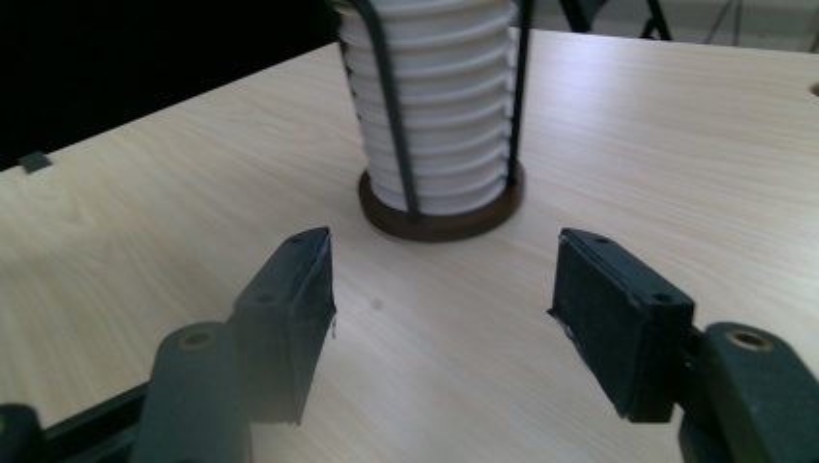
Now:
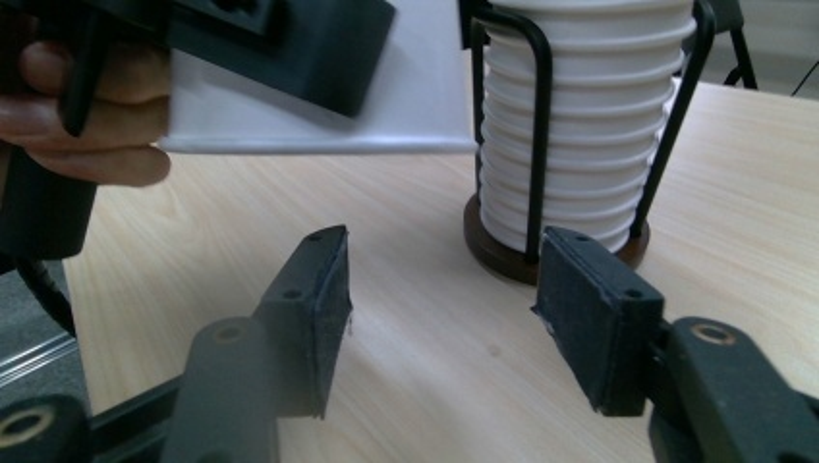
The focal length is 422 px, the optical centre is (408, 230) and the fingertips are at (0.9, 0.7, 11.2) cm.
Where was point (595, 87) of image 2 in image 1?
[431, 48]
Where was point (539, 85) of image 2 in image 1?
[377, 52]
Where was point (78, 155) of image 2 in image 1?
out of view
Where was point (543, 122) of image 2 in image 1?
[390, 86]
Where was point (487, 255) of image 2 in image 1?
[380, 220]
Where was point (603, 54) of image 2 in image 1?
[430, 16]
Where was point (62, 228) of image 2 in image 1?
out of view
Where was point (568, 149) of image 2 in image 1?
[422, 109]
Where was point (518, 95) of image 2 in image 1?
[366, 63]
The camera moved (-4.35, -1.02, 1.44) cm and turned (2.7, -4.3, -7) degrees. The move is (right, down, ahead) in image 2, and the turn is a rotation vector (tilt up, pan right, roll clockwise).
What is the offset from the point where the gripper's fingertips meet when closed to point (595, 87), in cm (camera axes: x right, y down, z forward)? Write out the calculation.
In image 1: (431, 48)
Lens distortion: small
Without the rotation = (431, 48) rotated by (-2.7, 4.3, 7) degrees = (483, 76)
Parallax in x = 483 − 595 = -112 px
Pixels from centre = 483 − 408 = 75 px
Depth = (focal length × move right − pixels from centre × move ahead) ÷ parallax = (422 × (-4.35) − 75 × 1.44) ÷ (-112) = (-1835.7 − 108) ÷ (-112) = -1943.7 ÷ (-112) = 17.4 cm
Right of the camera = (x − centre x) × depth ÷ focal length = (595 − 408) × 17.4 ÷ 422 = 7.7 cm
Down from the camera = (y − centre y) × depth ÷ focal length = (87 − 230) × 17.4 ÷ 422 = -5.9 cm
From the fingertips = (right, down, depth) − fingertips = (7.7, -5.9, 17.4) − (0.9, 0.7, 11.2) = (6.8, -6.6, 6.2) cm
Between the fingers? no
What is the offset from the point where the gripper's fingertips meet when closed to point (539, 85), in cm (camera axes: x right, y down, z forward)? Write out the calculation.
In image 1: (377, 52)
Lens distortion: small
Without the rotation = (377, 52) rotated by (-2.7, 4.3, 7) degrees = (429, 75)
Parallax in x = 429 − 539 = -110 px
Pixels from centre = 429 − 408 = 21 px
Depth = (focal length × move right − pixels from centre × move ahead) ÷ parallax = (422 × (-4.35) − 21 × 1.44) ÷ (-110) = (-1835.7 − 30.24) ÷ (-110) = -1865.94 ÷ (-110) = 17.0 cm
Right of the camera = (x − centre x) × depth ÷ focal length = (539 − 408) × 17.0 ÷ 422 = 5.3 cm
Down from the camera = (y − centre y) × depth ÷ focal length = (85 − 230) × 17.0 ÷ 422 = -5.8 cm
From the fingertips = (right, down, depth) − fingertips = (5.3, -5.8, 17.0) − (0.9, 0.7, 11.2) = (4.4, -6.5, 5.8) cm
Between the fingers? no
